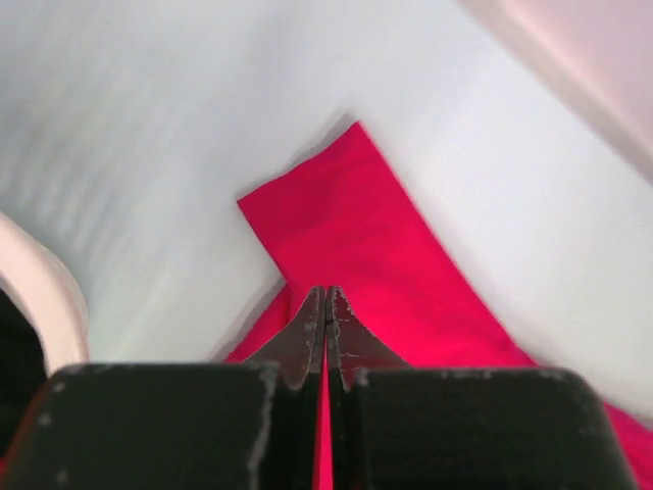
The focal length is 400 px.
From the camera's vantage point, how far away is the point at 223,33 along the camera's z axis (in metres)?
0.216

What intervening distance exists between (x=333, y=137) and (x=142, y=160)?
10.6 centimetres

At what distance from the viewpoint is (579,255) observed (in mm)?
292

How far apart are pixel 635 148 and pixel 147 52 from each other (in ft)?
1.126

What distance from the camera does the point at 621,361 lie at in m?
0.313

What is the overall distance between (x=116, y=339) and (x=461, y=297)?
0.677 feet

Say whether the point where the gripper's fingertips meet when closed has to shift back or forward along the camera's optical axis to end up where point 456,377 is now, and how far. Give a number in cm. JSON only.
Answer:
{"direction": "back", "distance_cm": 11.5}

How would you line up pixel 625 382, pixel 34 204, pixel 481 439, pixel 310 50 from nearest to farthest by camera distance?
pixel 481 439 < pixel 34 204 < pixel 310 50 < pixel 625 382

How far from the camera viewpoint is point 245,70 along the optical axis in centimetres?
22.0

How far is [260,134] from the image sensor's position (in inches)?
8.85

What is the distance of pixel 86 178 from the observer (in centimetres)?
20.4

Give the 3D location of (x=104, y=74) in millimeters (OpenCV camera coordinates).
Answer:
(-116, -89, 203)

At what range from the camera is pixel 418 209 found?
0.254m

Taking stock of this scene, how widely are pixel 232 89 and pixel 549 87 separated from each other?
216 mm

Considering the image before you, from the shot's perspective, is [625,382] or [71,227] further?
[625,382]

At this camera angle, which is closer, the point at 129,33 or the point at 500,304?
the point at 129,33

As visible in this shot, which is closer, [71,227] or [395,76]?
[71,227]

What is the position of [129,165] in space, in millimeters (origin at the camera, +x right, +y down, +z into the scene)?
(-106, -43, 209)

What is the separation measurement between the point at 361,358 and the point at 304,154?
6.70 inches

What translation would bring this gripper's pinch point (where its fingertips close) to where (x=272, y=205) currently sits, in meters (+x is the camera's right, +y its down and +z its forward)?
(-0.031, -0.042, 0.078)

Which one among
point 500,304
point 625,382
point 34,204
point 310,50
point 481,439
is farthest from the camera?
point 625,382

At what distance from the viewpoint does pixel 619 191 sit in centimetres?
29.9

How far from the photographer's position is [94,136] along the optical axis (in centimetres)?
20.3

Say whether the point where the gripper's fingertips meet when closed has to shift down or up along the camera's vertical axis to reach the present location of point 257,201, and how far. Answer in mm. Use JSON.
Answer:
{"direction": "up", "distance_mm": 44}

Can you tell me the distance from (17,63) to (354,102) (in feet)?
0.567

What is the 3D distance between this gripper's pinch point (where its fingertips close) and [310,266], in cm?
8.3

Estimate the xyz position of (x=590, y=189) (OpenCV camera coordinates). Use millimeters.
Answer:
(191, -43, 290)
